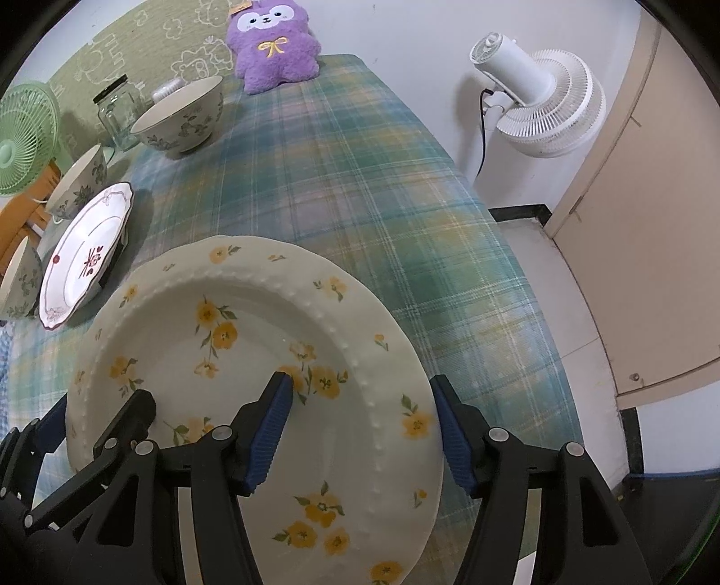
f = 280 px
<question>How far off is the point at (427, 407) from the point at (375, 148)?
[A] 0.349 m
[B] 0.138 m
[C] 0.220 m
[D] 0.087 m</question>
<answer>[C]</answer>
<question>Of the two, the point at (156, 174) and the point at (289, 201), which is closest to the camera?
[A] the point at (289, 201)
[B] the point at (156, 174)</question>
<answer>[A]</answer>
<question>Which of the point at (375, 148) or the point at (327, 439) is the shorter distance from the camera?
[A] the point at (375, 148)
[B] the point at (327, 439)</question>
<answer>[B]</answer>
<question>camera to the point at (445, 534) distance pls
[A] 0.268 m
[B] 0.169 m
[C] 0.425 m
[D] 0.107 m</question>
<answer>[D]</answer>
<question>I want to know how far the point at (309, 179) is from the camera.
[A] 0.107 m
[B] 0.208 m</question>
<answer>[B]</answer>
<question>How far away from the viewer does the point at (427, 407) sit?
[A] 0.164 m
[B] 0.099 m</question>
<answer>[B]</answer>
